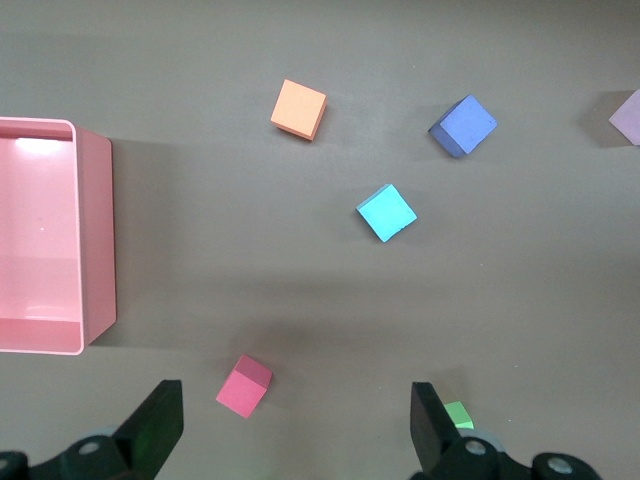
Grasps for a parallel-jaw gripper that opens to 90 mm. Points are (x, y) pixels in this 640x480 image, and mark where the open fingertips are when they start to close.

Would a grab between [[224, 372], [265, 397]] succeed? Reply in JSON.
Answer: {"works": true}

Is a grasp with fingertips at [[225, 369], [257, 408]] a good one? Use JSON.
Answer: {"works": true}

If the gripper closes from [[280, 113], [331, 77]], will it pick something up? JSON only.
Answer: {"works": false, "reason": "finger_hits_object"}

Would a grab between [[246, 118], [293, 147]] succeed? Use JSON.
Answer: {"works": false, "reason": "slips"}

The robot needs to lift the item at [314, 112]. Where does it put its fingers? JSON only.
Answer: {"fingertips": [[273, 102], [325, 123]]}

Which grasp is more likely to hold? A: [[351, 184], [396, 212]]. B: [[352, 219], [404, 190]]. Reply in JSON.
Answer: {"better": "B", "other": "finger_hits_object"}

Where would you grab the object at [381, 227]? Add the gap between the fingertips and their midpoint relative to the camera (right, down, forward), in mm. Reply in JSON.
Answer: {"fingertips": [[362, 228], [405, 194]], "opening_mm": 81, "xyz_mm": [90, -48, 578]}

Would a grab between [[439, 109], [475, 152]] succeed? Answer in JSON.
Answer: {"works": true}

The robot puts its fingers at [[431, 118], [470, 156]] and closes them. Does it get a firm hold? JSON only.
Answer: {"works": true}

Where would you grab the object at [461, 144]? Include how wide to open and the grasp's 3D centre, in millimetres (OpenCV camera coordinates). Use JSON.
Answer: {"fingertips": [[442, 107], [479, 147]], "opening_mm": 80, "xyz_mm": [200, -169, 558]}

